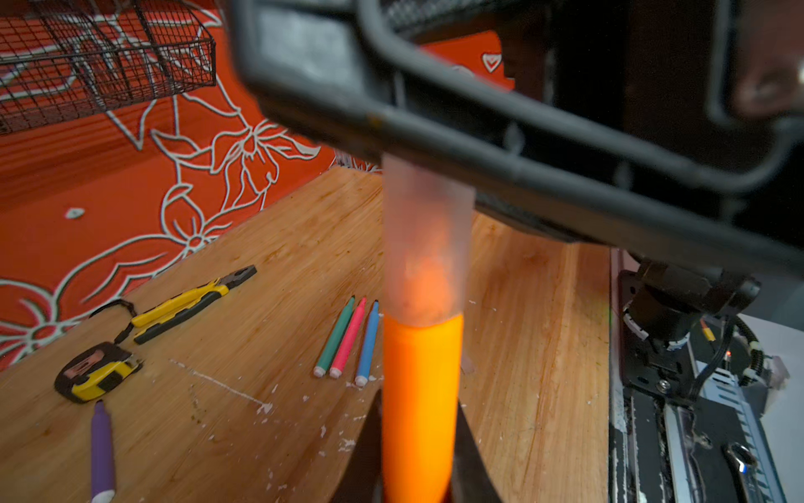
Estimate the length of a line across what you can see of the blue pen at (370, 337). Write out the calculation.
True span ≈ 11.8 cm
Edges: (360, 387), (378, 302)
Span in the image = sqrt((378 - 360)^2 + (387 - 302)^2) = 87 px
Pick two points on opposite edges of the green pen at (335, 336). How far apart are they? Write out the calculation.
True span ≈ 11.6 cm
Edges: (317, 376), (354, 299)
Span in the image = sqrt((354 - 317)^2 + (376 - 299)^2) = 85 px
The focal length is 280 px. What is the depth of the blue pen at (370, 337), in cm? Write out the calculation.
Depth = focal length * true span / span in the image = 280 * 11.8 / 87 = 38.0 cm
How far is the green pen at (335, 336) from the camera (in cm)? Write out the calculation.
Depth = focal length * true span / span in the image = 280 * 11.6 / 85 = 38.2 cm
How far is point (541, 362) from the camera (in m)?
0.355
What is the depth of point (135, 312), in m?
0.448
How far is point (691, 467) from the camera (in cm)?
26.9
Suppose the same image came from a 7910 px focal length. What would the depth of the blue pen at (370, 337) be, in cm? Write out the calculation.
Depth = focal length * true span / span in the image = 7910 * 11.8 / 87 = 1072.9 cm
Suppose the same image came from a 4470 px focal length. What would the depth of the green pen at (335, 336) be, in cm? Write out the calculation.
Depth = focal length * true span / span in the image = 4470 * 11.6 / 85 = 610.0 cm
